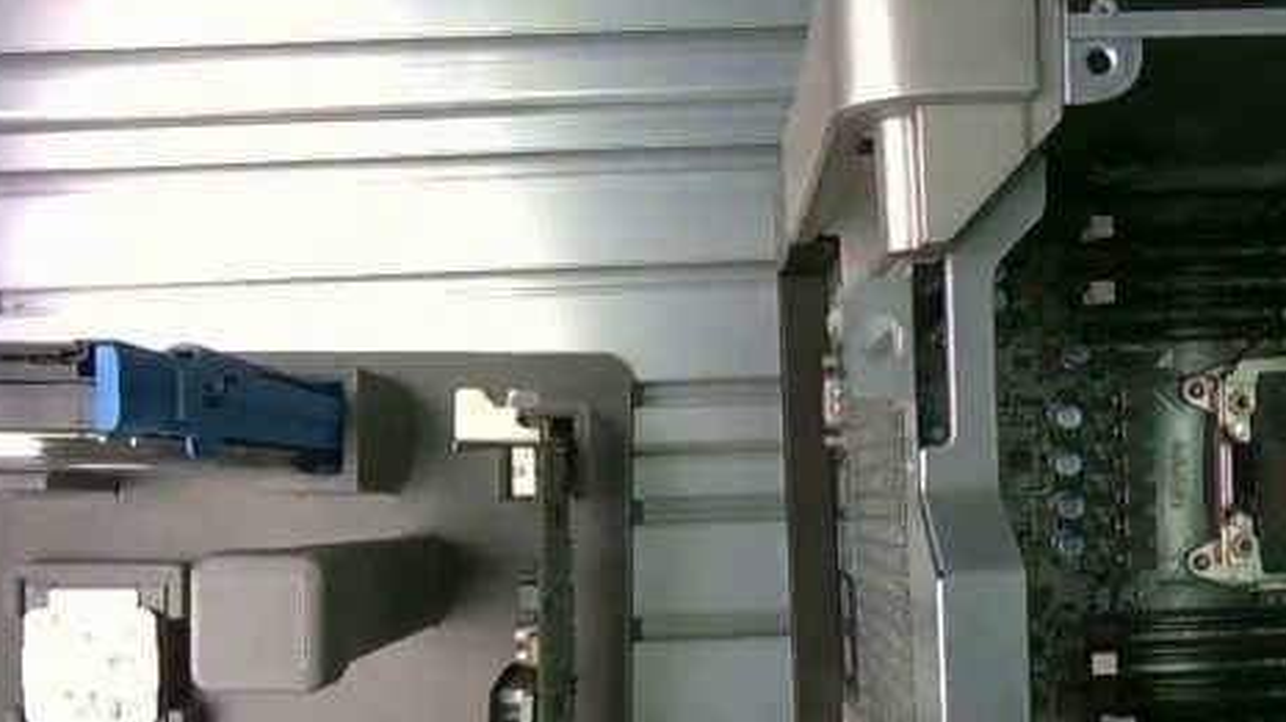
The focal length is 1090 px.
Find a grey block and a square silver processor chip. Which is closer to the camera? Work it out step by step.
Grey block: pixel (286, 615), depth ≈ 22.3 cm
Square silver processor chip: pixel (89, 643), depth ≈ 34.7 cm
Compare the depths: 22.3 < 34.7
Answer: grey block
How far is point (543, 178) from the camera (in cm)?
36.7
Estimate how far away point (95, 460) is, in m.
0.24
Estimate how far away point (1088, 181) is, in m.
0.33
